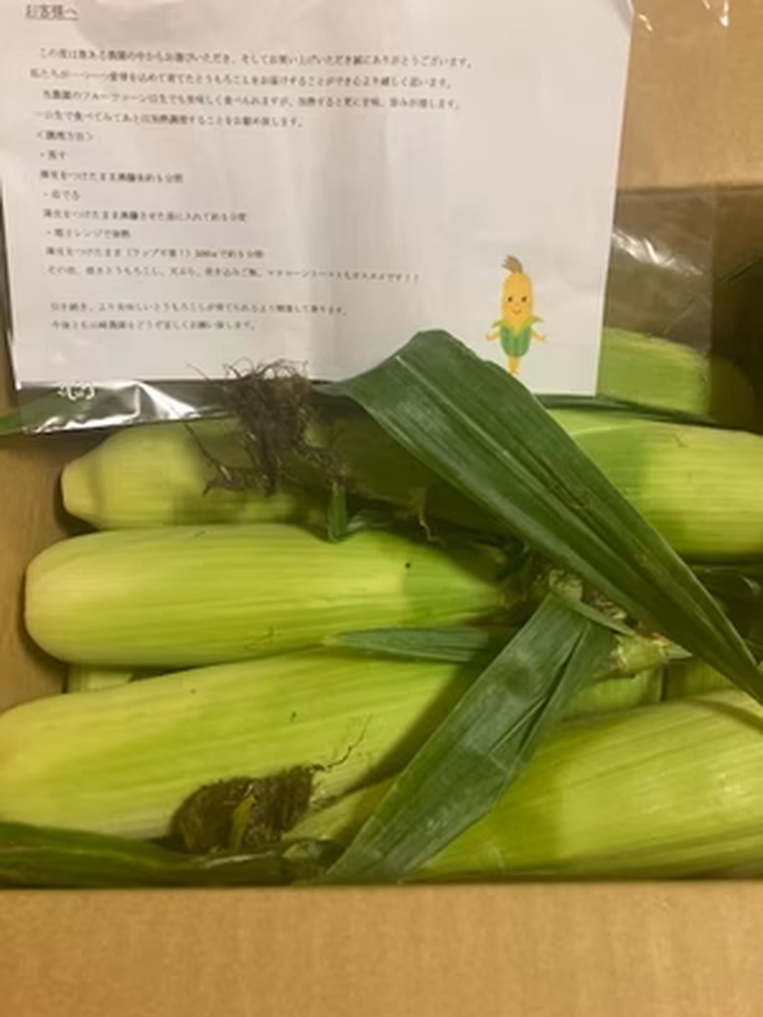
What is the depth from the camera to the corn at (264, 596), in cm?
36.7
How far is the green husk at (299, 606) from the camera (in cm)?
36.7
